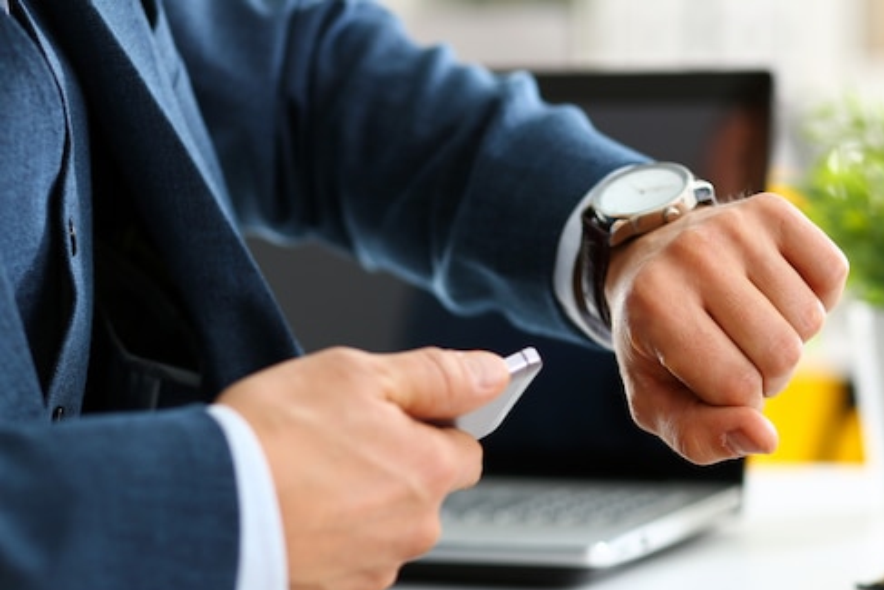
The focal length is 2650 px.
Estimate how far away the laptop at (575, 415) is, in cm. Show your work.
Endpoints: (585, 73), (585, 574)
Physical size ≈ 23.5 cm
Apparent size = 574 - 73 = 501 px
Depth = focal length × physical size / apparent size = 2650 × 23.5 / 501 = 124.3 cm
